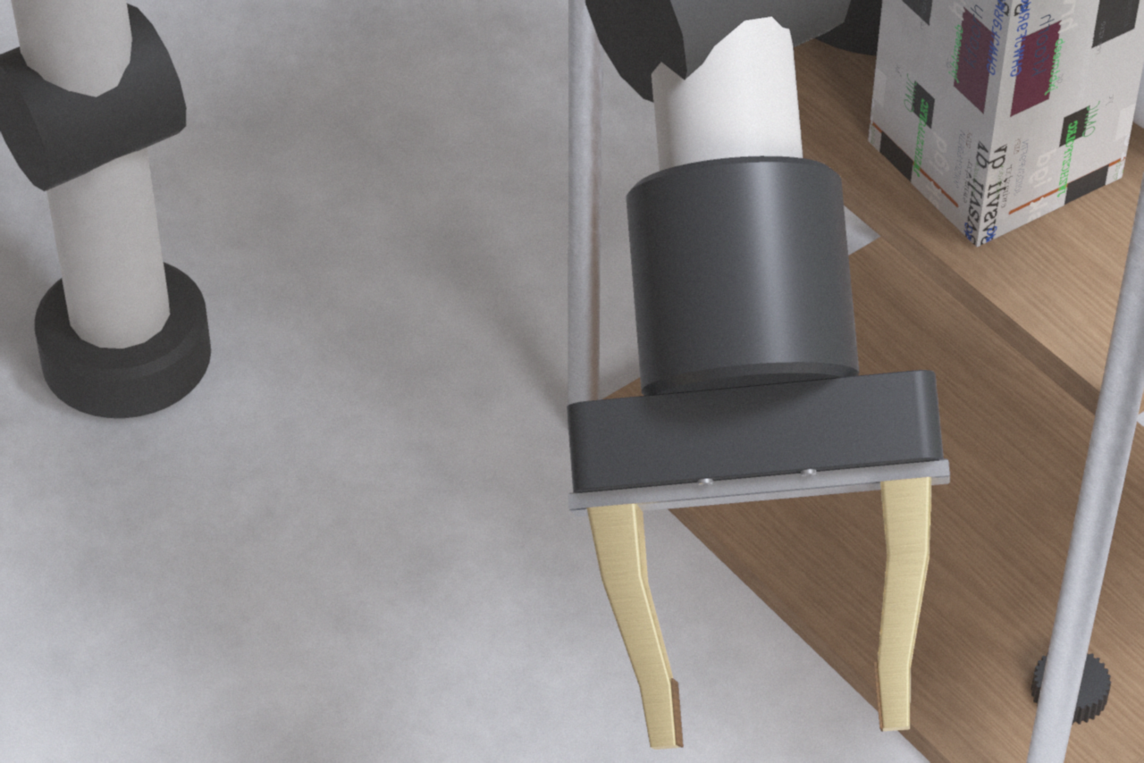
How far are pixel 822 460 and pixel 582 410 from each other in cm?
8.1

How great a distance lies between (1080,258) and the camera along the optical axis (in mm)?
1125

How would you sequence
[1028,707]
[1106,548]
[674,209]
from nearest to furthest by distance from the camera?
1. [674,209]
2. [1106,548]
3. [1028,707]

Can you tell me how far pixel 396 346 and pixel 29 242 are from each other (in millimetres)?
203

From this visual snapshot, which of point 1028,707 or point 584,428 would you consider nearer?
point 584,428

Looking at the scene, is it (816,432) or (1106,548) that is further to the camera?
(1106,548)

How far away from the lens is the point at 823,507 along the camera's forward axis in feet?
4.60

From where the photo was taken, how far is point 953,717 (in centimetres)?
132.3

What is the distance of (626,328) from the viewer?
1497mm

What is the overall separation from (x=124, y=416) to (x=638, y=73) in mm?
500

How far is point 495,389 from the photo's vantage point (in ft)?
4.82

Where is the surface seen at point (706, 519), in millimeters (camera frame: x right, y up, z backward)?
(62, -64, -1398)

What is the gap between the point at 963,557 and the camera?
138.3 cm

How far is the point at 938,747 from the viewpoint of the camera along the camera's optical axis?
1.31m

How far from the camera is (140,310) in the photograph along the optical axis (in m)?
1.43

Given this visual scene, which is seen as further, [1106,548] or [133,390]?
[133,390]

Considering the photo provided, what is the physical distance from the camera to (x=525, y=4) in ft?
5.45

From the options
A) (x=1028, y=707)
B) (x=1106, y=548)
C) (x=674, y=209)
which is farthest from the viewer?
(x=1028, y=707)

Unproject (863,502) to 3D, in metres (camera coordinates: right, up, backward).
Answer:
(0.136, -0.057, -1.405)

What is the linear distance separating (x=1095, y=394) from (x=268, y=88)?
2.155 feet

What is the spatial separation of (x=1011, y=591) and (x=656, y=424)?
424mm

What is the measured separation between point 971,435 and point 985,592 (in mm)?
95

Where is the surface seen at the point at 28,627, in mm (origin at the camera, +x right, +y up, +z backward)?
(-248, -112, -1371)
